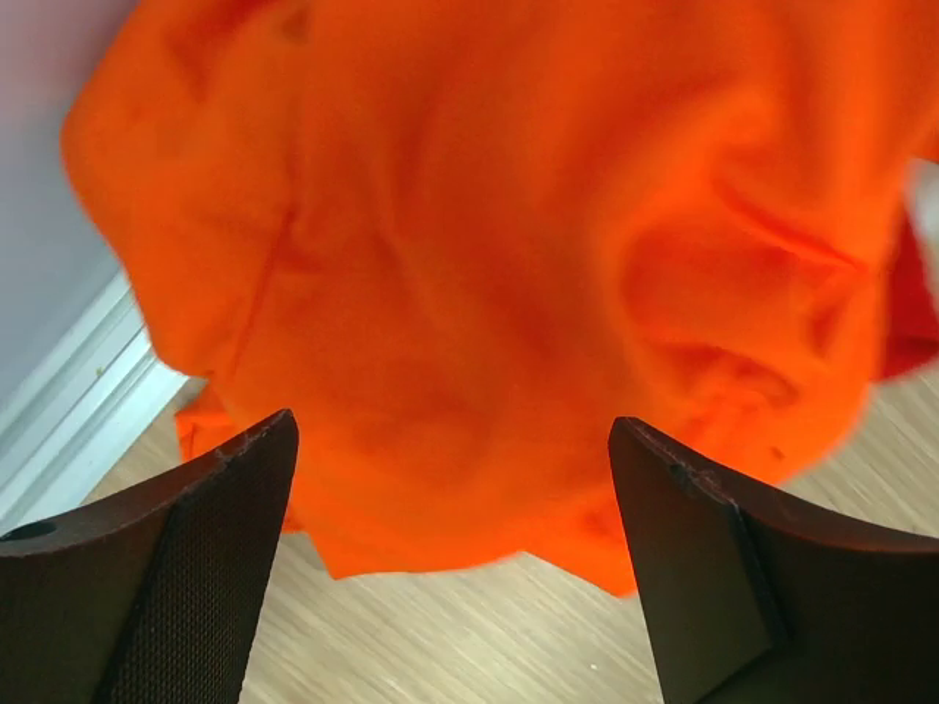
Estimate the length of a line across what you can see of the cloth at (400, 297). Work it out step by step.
True size: about 24.7 cm
Edges: (138, 297), (885, 297)
Apparent size = 885 - 138 = 747 px
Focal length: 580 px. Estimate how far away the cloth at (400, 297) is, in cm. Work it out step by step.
Depth = focal length * true size / apparent size = 580 * 24.7 / 747 = 19.2 cm
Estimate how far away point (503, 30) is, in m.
0.175
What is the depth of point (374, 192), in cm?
19.2
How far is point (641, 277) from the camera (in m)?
0.176
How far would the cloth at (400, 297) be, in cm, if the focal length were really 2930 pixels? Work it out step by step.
Depth = focal length * true size / apparent size = 2930 * 24.7 / 747 = 96.9 cm
